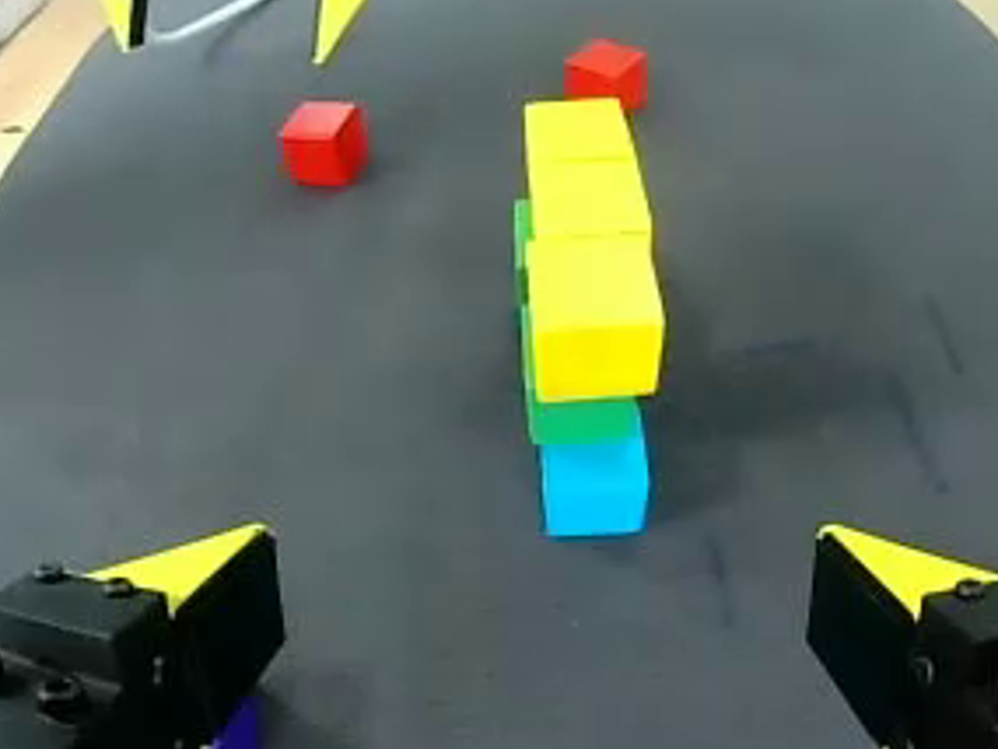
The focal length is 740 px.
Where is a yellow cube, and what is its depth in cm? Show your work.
Location: (593, 288)
Opposite edges: (592, 239), (602, 397)
Apparent size = √((602 - 592)² + (397 - 239)²) = 158 px
Physical size ≈ 3.9 cm
Distance = focal length × physical size / apparent size = 740 × 3.9 / 158 = 18.3 cm
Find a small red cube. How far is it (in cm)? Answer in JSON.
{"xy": [327, 131], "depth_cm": 32.4}
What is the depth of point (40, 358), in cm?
27.0
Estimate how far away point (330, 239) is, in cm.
31.6
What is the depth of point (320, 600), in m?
0.20
